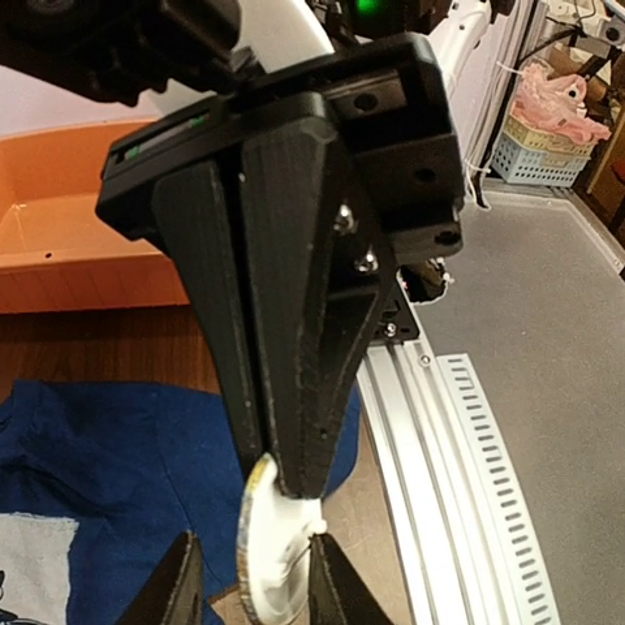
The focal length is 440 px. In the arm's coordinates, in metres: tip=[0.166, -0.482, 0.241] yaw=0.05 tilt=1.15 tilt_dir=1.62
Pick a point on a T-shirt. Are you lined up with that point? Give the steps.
T-shirt: at (35, 511)
Where the gripper would land if lowered straight down: (255, 551)
Gap right in the picture ≈ -0.170 m
Gap up in the picture ≈ 0.063 m
Picture right, in the arm's axes = (cos(yaw), sin(yaw)) = (cos(0.05), sin(0.05)) = (0.999, 0.050)
Picture up, in the arm's axes = (-sin(yaw), cos(yaw)) = (-0.050, 0.999)
Move = gap right * picture right + gap up * picture up = -0.170 * (0.999, 0.050) + 0.063 * (-0.050, 0.999) = (-0.173, 0.054) m
Target = tip + move = (0.166, -0.482) + (-0.173, 0.054) = (-0.007, -0.428) m
Length of the move = sqrt((-0.173)^2 + 0.054^2) = 0.181 m
Lined up (within 0.02 m)? 0.181 >= 0.02, so no
